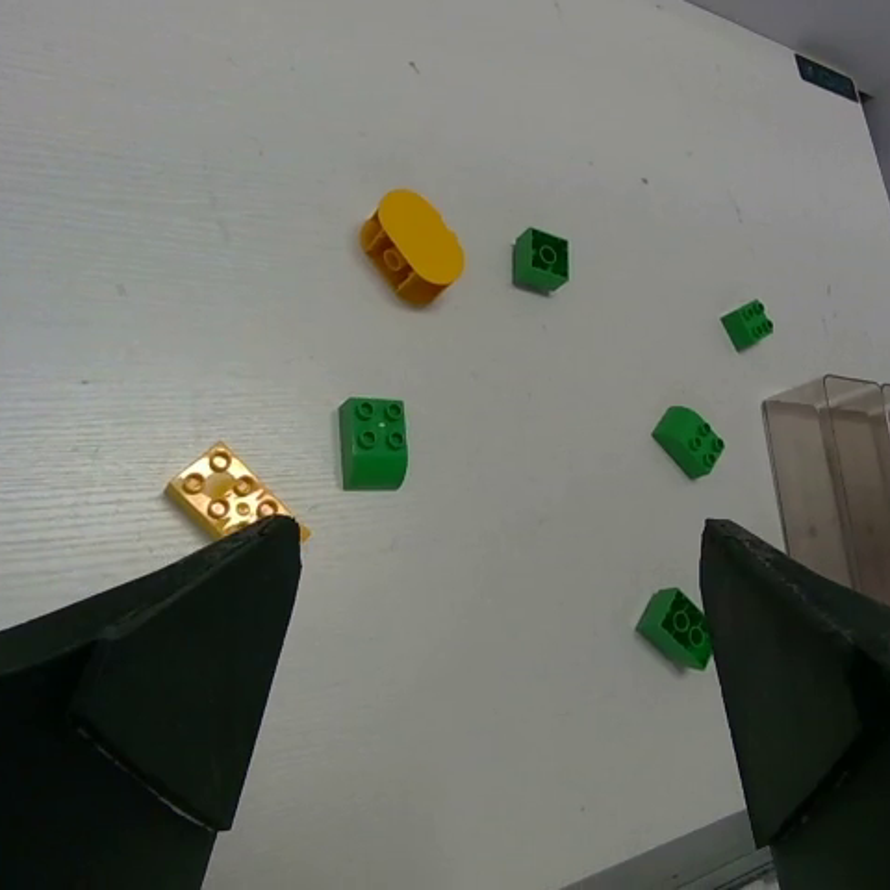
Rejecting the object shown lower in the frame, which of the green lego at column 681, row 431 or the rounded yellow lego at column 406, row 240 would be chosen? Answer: the rounded yellow lego
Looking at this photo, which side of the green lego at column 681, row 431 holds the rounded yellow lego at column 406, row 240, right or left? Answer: left
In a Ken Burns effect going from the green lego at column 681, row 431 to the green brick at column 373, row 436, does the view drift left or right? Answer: left
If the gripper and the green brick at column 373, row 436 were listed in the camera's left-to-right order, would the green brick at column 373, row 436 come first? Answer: yes
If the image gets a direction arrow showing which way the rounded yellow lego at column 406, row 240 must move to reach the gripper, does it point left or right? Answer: right
